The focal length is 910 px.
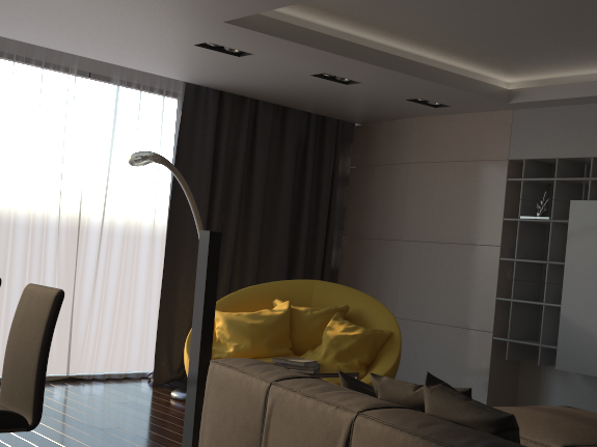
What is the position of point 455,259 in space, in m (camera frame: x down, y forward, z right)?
(0.30, 7.60, 1.32)

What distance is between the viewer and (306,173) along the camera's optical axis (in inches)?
341

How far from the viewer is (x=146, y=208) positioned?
26.2ft

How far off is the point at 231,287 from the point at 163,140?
55.8 inches

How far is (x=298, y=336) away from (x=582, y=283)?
2.12 metres

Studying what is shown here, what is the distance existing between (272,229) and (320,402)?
515cm

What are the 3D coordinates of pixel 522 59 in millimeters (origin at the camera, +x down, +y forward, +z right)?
(-1150, 6341, 1570)

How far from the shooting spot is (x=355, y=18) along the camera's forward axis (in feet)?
18.9

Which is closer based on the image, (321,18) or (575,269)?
(321,18)

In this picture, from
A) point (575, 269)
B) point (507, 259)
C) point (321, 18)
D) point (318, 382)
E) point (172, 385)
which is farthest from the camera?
point (172, 385)

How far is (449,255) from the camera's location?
766 centimetres

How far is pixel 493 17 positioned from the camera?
538cm

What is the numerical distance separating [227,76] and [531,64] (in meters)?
2.30

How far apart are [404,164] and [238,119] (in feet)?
4.99

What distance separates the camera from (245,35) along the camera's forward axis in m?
5.75

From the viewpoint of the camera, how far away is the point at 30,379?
12.4 feet

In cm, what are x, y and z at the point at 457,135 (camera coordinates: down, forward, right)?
(-75, 771, 135)

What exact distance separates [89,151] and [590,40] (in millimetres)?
4047

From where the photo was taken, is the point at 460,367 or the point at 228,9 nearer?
the point at 228,9

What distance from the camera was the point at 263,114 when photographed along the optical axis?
326 inches

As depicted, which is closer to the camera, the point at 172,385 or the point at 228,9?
the point at 228,9

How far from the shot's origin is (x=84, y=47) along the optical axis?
6647 millimetres

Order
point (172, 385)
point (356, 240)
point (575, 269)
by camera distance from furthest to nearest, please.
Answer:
point (356, 240) → point (172, 385) → point (575, 269)
